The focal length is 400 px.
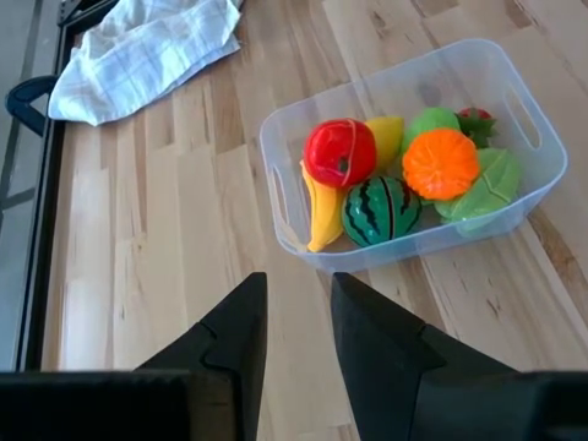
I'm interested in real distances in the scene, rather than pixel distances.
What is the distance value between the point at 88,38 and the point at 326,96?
39.7 centimetres

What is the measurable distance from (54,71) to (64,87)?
0.380 ft

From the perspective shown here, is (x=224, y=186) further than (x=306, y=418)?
Yes

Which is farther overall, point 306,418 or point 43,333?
point 43,333

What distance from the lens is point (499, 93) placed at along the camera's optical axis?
15.02 inches

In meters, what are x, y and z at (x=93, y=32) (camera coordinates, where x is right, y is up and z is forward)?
(-0.303, 0.284, 0.580)

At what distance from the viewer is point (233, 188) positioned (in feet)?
1.403

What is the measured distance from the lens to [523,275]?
0.312 metres

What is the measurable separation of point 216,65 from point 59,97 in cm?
22.9

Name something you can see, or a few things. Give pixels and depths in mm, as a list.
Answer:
- watermelon [376, 211]: 310 mm
- banana [324, 214]: 341 mm

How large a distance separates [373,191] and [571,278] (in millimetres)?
158

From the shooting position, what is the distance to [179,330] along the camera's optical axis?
0.375 meters

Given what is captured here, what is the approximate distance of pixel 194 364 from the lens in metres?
0.059

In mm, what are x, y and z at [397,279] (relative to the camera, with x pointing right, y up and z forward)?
(86, -50, 337)

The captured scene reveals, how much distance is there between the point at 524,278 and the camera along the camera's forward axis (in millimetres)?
310

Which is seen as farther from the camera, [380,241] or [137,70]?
[137,70]

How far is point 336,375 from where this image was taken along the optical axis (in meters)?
0.318

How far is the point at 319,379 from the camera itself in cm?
32.0
